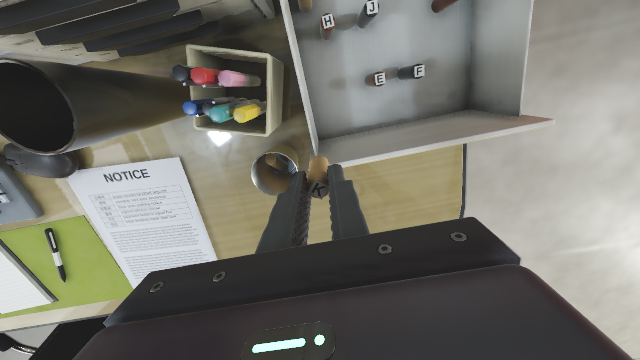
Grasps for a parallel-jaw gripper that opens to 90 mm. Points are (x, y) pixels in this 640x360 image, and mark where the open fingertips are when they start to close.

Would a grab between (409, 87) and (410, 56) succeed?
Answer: Yes

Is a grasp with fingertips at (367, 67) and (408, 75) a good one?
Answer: No

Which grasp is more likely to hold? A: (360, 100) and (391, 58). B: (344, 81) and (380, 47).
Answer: A

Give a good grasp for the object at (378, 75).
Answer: [[373, 94], [374, 63]]

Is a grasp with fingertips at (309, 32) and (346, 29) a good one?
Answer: Yes

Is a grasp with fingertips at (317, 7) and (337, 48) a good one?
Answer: Yes

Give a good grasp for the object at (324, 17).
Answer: [[312, 27], [342, 29]]

